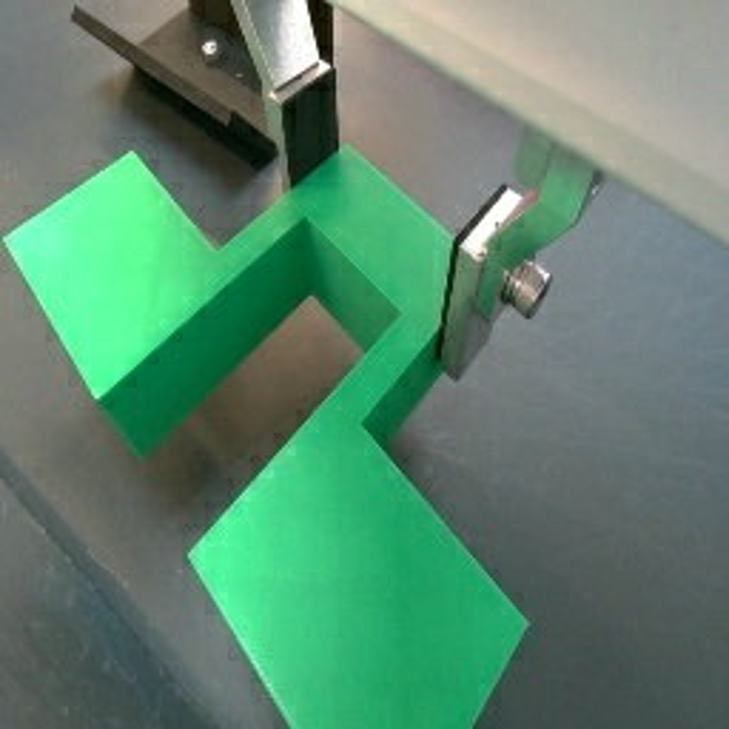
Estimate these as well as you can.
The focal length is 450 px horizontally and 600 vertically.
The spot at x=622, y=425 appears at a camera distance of 8 in.
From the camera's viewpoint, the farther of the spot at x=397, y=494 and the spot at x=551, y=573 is the spot at x=551, y=573.
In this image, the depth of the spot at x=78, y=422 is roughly 7 in.
